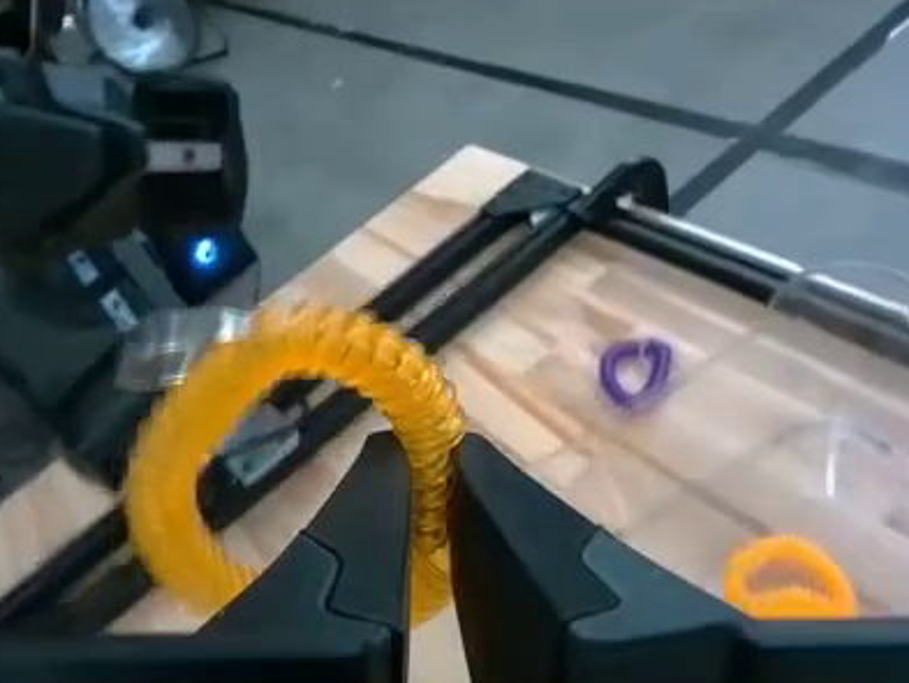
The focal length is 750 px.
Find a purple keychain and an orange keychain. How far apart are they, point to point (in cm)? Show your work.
Purple keychain: pixel (653, 353), depth ~ 49.5 cm
Orange keychain: pixel (785, 556), depth ~ 37.6 cm
Offset in the image plane ~ 10.4 cm
Depth offset = 49.5 - 37.6 = 11.9 cm
Straight-line distance = sqrt(offset in the image plane**2 + depth offset**2) = sqrt(10.4**2 + 11.9**2) = 15.8 cm
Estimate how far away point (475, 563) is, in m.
0.090
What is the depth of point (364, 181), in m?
2.487
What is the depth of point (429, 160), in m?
2.434
